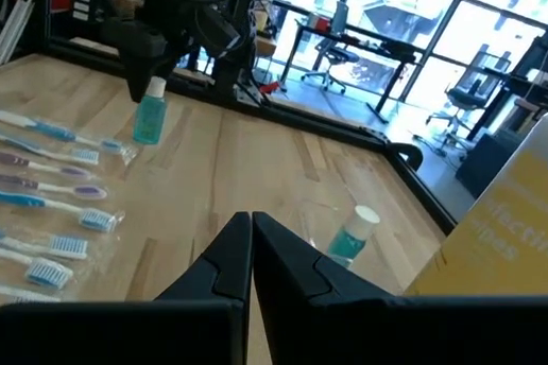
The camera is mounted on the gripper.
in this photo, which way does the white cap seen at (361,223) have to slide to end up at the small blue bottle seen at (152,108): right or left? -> left
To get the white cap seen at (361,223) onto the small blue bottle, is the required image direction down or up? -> up
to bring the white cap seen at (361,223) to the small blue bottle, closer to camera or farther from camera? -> farther
